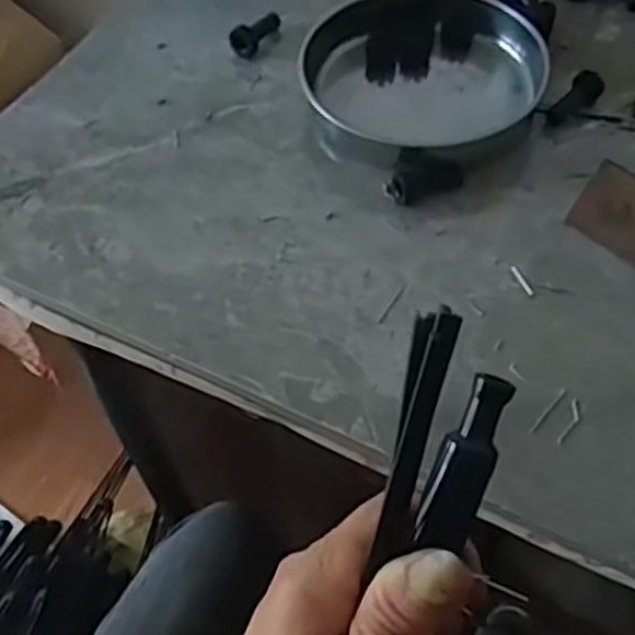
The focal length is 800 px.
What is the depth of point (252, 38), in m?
0.493
